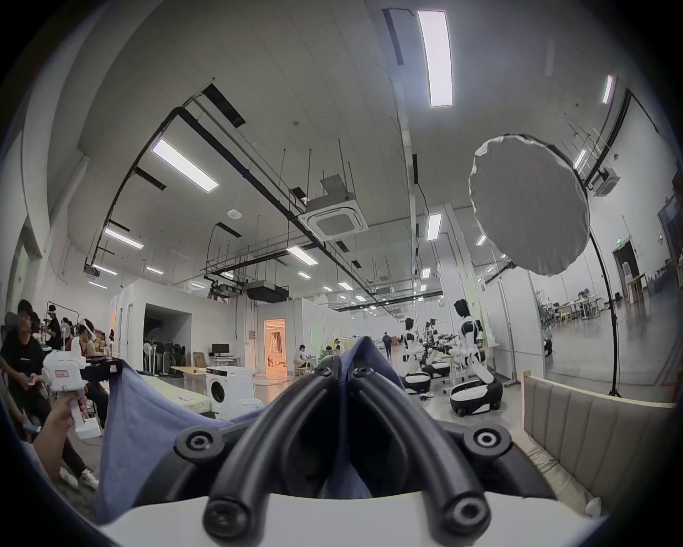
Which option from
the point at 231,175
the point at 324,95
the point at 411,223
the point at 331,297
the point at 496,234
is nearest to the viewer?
the point at 496,234

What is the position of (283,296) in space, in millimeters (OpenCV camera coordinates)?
(-2436, 963, 8319)

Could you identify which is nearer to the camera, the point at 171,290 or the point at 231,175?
the point at 231,175

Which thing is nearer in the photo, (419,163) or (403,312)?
(419,163)

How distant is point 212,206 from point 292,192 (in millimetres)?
2741

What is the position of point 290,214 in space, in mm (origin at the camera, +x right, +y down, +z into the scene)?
(-998, -1177, 3822)

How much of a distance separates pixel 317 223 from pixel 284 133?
230.3 centimetres

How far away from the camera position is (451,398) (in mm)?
2103

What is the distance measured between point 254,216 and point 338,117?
165.52 inches

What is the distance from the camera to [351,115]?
3366mm

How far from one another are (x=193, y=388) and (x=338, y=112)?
6044 millimetres

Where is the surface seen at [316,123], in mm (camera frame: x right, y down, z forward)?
(-517, -3165, 3506)

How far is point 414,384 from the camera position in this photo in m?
3.423

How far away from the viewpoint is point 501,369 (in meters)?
2.795

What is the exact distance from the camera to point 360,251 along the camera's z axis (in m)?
8.700

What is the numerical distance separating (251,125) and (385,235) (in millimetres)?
6033

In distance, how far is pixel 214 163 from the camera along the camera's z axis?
3.904 m

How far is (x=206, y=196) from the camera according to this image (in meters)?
4.893

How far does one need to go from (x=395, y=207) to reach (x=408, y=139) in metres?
3.721

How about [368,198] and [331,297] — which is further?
[331,297]

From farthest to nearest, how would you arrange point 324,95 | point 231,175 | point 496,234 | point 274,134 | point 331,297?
point 331,297 > point 231,175 > point 274,134 > point 324,95 > point 496,234

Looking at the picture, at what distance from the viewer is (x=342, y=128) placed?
12.112 feet

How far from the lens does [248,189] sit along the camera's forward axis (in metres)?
5.016
